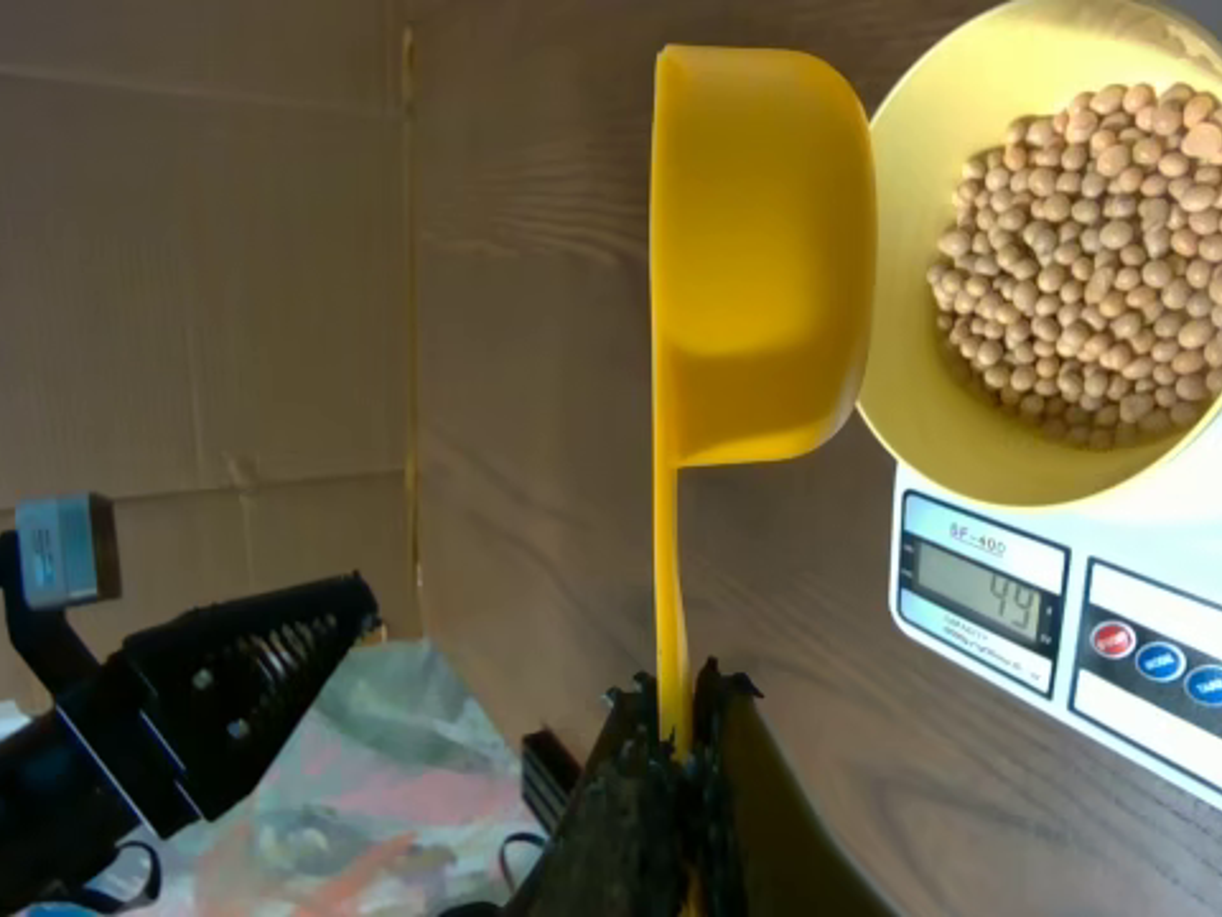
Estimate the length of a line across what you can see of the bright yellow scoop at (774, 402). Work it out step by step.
True size ≈ 2.6 cm
Endpoints: (655, 402), (851, 402)
Apparent size = 851 - 655 = 196 px
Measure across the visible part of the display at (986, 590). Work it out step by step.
True size ≈ 4.7 cm
Endpoints: (917, 557), (1036, 615)
Apparent size = √((1036 - 917)² + (615 - 557)²) = 132 px
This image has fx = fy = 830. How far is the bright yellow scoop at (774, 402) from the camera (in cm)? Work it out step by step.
Depth = focal length · true size / apparent size = 830 · 2.6 / 196 = 11.0 cm
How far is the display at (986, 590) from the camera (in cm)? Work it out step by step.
Depth = focal length · true size / apparent size = 830 · 4.7 / 132 = 29.6 cm
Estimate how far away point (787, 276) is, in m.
0.103
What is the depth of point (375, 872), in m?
1.052
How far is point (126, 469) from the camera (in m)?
0.808
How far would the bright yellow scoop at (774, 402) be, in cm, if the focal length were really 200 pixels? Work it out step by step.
Depth = focal length · true size / apparent size = 200 · 2.6 / 196 = 2.7 cm
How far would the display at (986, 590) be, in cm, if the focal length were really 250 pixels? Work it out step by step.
Depth = focal length · true size / apparent size = 250 · 4.7 / 132 = 8.9 cm
